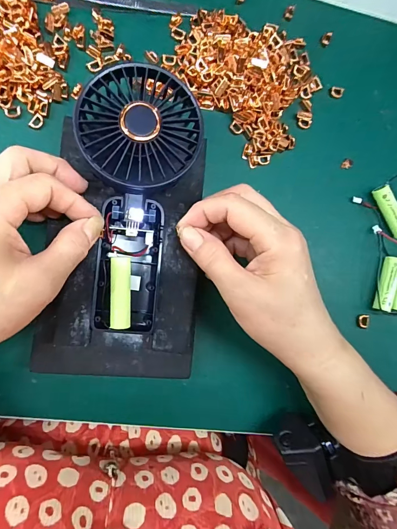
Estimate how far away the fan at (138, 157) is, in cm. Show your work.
Endpoints: (137, 63), (137, 257)
True span: about 14.0 cm
Span in the image = 257 - 63 = 194 px
Focal length: about 320 px
Distance from the camera = focal length * true span / span in the image = 320 * 14.0 / 194 = 23.1 cm
